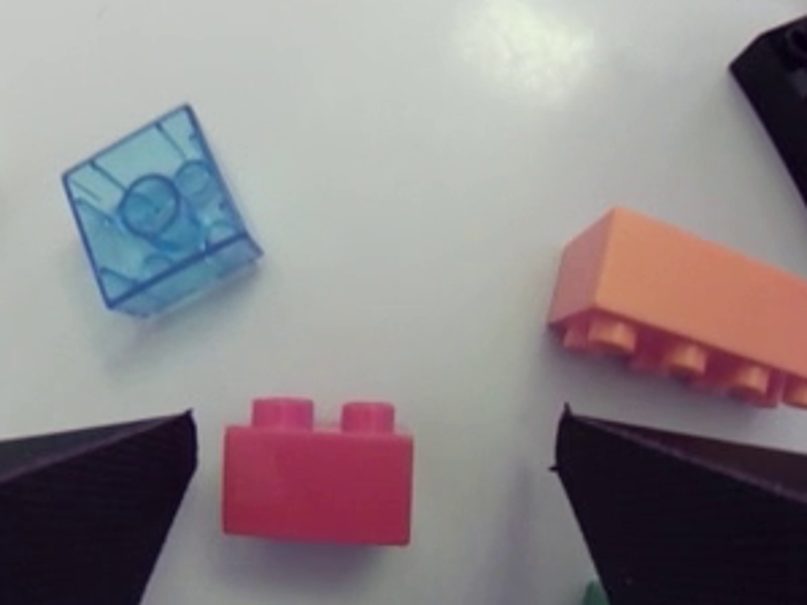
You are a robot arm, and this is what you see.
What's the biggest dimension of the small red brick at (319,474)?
The estimate for the length of the small red brick at (319,474) is 1.2 in.
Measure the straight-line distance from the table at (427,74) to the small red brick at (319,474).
As the crow flies, the table at (427,74) to the small red brick at (319,474) is 3.7 in.
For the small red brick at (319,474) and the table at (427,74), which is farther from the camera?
Checking the small red brick at (319,474) against the table at (427,74), the farther from the camera turns out to be the table.
